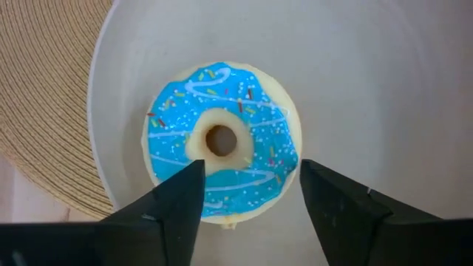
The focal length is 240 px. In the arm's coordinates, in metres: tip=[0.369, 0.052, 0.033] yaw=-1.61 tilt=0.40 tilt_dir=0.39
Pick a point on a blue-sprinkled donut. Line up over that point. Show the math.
Blue-sprinkled donut: pixel (221, 140)
Spot straight below the gripper: (259, 173)
Offset right in the image: about -0.021 m
Offset up in the image: about 0.015 m
Image right, in the arm's axes = (cos(yaw), sin(yaw)) = (cos(-1.61), sin(-1.61)) = (-0.039, -0.999)
Image up, in the arm's axes = (-sin(yaw), cos(yaw)) = (0.999, -0.039)
Move = offset right * image right + offset up * image up = -0.021 * (-0.039, -0.999) + 0.015 * (0.999, -0.039) = (0.016, 0.020) m
Target = tip + move = (0.369, 0.052) + (0.016, 0.020) = (0.385, 0.072) m
Distance to move = sqrt(0.016^2 + 0.020^2) = 0.026 m
Already lined up (within 0.02 m)? 0.026 >= 0.02, so no
